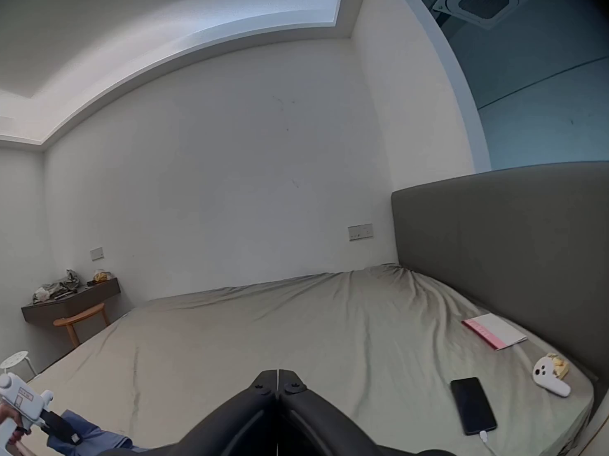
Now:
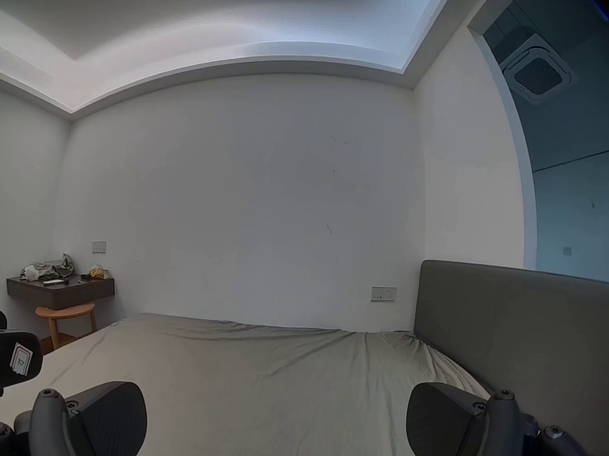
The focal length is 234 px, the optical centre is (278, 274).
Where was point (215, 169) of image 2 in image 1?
[181, 156]
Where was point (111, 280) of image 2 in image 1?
[114, 279]
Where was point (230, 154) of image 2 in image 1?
[191, 140]
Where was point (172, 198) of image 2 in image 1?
[150, 192]
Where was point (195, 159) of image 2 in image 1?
[162, 152]
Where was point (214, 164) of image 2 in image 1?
[180, 152]
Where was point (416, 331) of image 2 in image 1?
[401, 261]
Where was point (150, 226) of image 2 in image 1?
[137, 221]
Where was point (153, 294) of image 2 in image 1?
[153, 281]
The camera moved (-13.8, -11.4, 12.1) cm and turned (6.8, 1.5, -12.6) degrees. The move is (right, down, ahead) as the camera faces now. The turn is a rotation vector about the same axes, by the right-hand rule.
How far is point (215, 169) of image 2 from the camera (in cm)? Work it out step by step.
In image 1: (181, 156)
Lens distortion: too large to triangulate
Depth by eye ≈ 145.3 cm
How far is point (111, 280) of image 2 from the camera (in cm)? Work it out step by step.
In image 1: (114, 279)
Lens distortion: too large to triangulate
Depth by eye ≈ 155.8 cm
